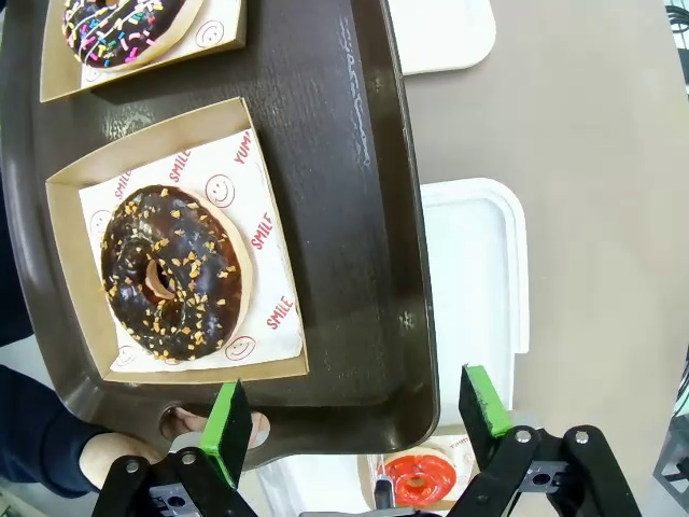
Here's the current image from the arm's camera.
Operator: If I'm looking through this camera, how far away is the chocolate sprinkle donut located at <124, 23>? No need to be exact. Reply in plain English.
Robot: Estimated at 6 in.
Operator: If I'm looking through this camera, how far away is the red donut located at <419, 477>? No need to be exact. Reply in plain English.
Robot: Estimated at 16 in.
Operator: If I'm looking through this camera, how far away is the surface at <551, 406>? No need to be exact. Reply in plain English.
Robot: Estimated at 16 in.
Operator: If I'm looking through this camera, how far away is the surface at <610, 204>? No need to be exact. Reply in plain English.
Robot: Estimated at 13 in.
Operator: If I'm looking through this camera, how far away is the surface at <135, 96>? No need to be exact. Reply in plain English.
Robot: Estimated at 8 in.
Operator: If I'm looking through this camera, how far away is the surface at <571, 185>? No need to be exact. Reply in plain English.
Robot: Estimated at 14 in.
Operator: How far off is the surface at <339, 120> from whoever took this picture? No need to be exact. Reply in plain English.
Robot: Somewhere near 7 in.
